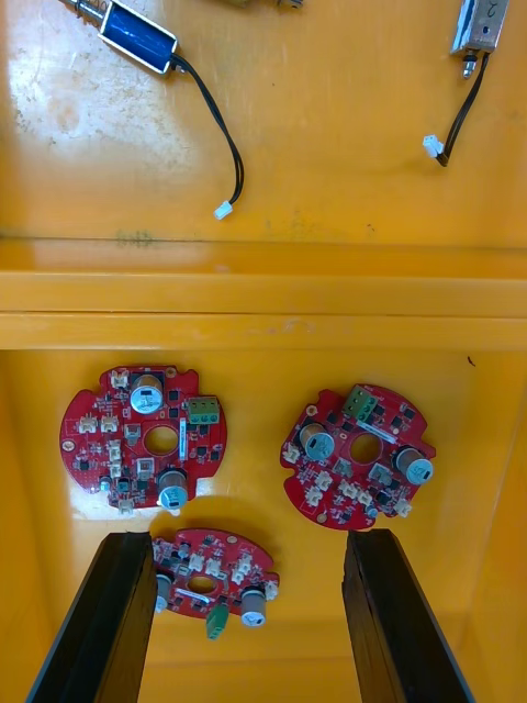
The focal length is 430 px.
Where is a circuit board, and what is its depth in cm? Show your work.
Position in the image: (356, 459)
Endpoints: (318, 523), (398, 394)
Apparent span = sqrt((398 - 318)**2 + (523 - 394)**2) = 152 px
True span ~ 9.1 cm
Depth = focal length * true span / apparent span = 430 * 9.1 / 152 = 25.7 cm
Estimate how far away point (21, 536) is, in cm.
25.7
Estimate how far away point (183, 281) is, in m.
0.159
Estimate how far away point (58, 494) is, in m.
0.263
